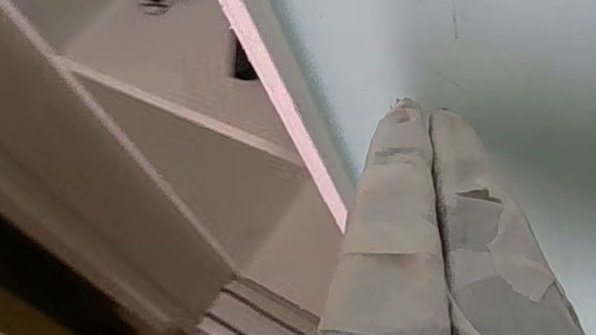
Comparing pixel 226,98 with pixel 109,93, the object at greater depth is pixel 109,93.
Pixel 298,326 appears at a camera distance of 0.874 m.
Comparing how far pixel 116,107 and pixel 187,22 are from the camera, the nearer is pixel 187,22.
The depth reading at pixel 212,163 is 0.804 m.
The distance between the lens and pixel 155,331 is 0.944 m.
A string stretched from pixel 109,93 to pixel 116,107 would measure 0.017 m.
